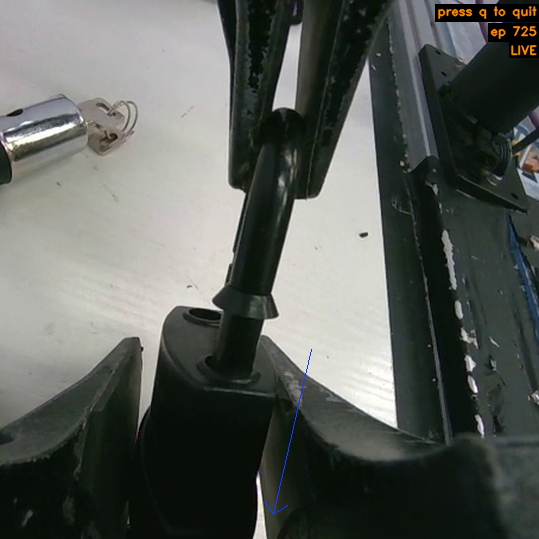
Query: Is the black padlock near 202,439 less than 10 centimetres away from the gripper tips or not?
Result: Yes
